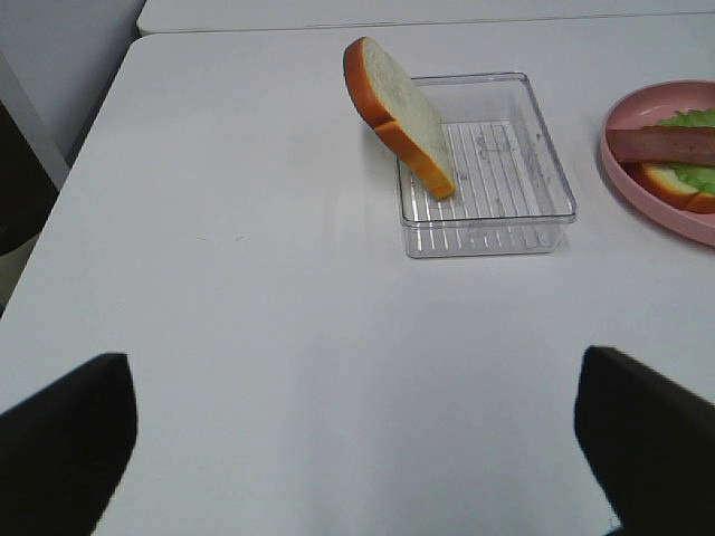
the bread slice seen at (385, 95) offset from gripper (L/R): Right 1.1 inches
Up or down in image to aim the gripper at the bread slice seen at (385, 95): Up
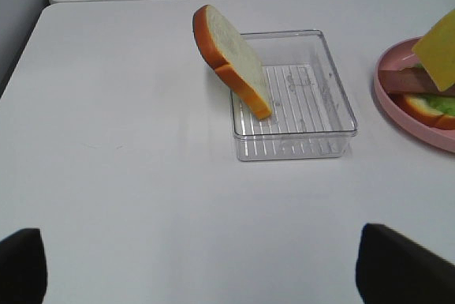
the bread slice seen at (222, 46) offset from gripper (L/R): Right 1.1 inches
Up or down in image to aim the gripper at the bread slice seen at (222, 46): Up
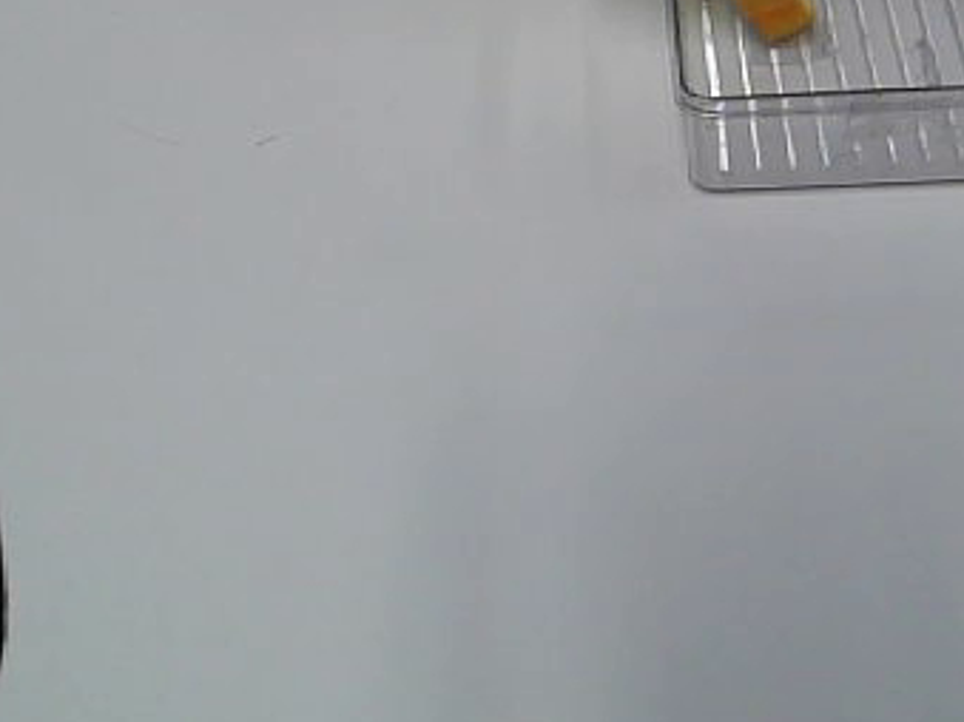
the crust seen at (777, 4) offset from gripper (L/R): Right 3.1 inches
